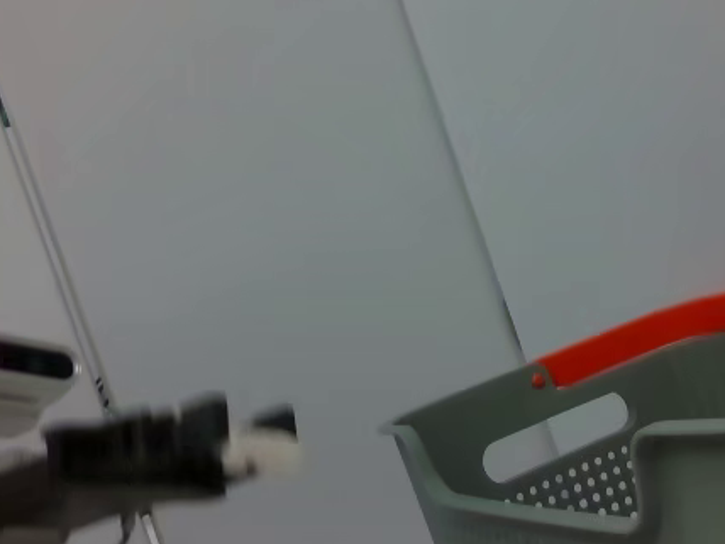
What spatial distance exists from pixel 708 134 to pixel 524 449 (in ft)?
1.26

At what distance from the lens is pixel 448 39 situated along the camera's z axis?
903mm

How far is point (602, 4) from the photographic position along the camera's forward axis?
727 millimetres

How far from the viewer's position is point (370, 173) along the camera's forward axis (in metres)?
0.92

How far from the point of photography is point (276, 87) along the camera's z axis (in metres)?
0.90

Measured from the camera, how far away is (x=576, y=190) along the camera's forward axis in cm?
80.5

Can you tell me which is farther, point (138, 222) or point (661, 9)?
point (138, 222)

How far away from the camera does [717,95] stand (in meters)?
0.66

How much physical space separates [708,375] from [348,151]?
383 millimetres

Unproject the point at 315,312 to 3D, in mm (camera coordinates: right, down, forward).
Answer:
(-40, 35, 888)

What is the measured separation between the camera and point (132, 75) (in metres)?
0.86

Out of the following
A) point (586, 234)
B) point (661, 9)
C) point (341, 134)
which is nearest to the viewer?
point (661, 9)

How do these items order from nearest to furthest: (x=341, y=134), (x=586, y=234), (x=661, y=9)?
(x=661, y=9)
(x=586, y=234)
(x=341, y=134)

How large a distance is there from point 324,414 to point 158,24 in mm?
359

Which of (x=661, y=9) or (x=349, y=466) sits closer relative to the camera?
(x=661, y=9)

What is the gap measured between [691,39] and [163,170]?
1.425ft

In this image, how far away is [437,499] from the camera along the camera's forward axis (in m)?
0.53

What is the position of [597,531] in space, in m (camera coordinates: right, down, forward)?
(0.091, 0.100, 0.398)

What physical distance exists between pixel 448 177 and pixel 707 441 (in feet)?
2.07

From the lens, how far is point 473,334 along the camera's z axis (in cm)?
93.2

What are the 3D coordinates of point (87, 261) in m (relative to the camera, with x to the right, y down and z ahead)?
(-0.221, -0.008, 0.836)

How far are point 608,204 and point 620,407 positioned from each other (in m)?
0.21
